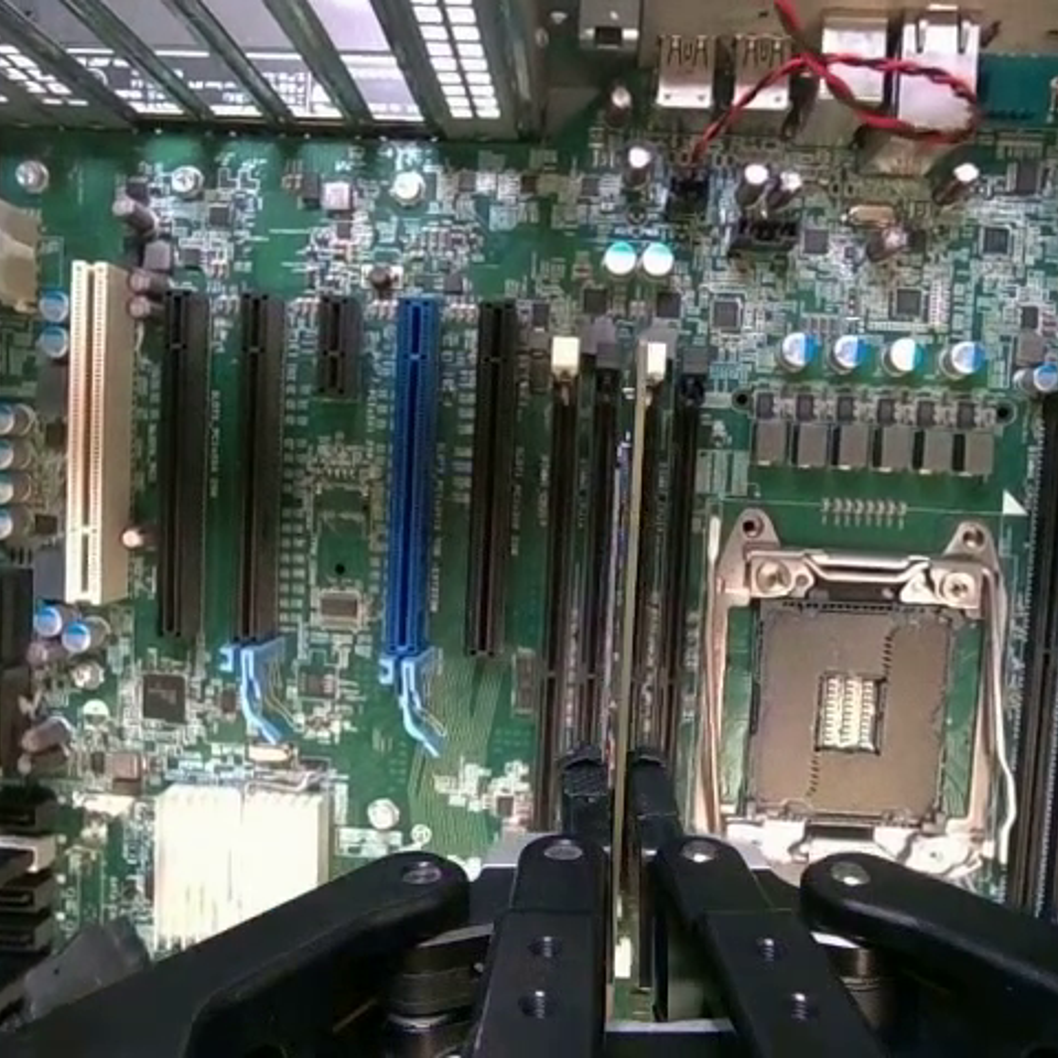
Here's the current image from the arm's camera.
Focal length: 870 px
(1) Could a parallel gripper set to 2 cm close around the empty processor socket at (854, 695)? Yes or no?
Solution: no
